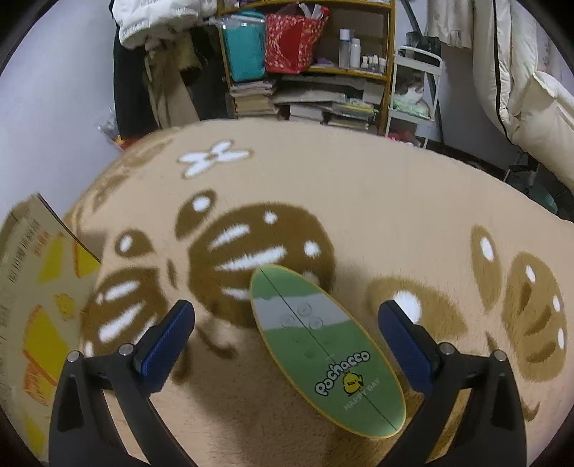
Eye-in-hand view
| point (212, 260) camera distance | 16.9cm |
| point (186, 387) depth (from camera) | 11.4cm |
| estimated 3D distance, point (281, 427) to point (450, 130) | 136.0cm |
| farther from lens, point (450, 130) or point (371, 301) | point (450, 130) |
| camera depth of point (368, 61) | 65.1cm |
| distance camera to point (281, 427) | 9.7cm |
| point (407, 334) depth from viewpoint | 7.6cm |
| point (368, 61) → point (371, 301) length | 96.6cm |
